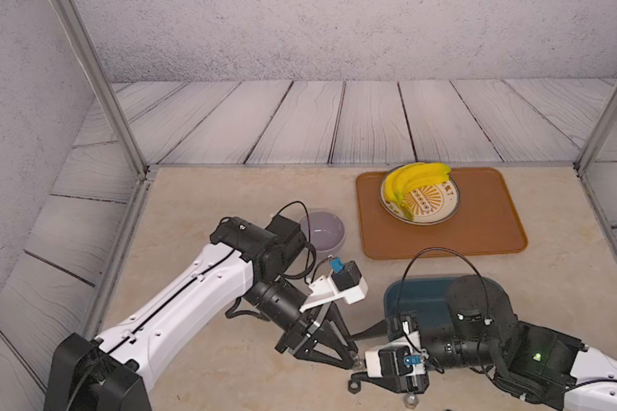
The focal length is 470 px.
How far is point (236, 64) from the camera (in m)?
1.05
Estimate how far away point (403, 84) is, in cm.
108.1
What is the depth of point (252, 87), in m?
1.09
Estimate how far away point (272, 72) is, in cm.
106.2
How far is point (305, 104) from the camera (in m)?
1.12
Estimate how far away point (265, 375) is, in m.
0.89
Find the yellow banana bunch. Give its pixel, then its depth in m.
(399, 181), 1.117 m
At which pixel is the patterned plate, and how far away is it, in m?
(423, 194), 1.160 m
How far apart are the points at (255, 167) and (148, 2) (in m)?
0.47
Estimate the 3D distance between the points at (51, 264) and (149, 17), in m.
0.53
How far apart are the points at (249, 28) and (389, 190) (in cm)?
47.7
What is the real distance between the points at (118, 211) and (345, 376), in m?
0.70
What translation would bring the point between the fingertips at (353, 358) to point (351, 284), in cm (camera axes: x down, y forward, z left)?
-11.1, -4.0, 0.4
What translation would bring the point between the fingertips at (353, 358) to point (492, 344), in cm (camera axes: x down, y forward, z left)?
-5.3, -11.1, -15.7
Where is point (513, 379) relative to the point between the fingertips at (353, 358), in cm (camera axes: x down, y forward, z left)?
-1.7, -11.9, -18.0
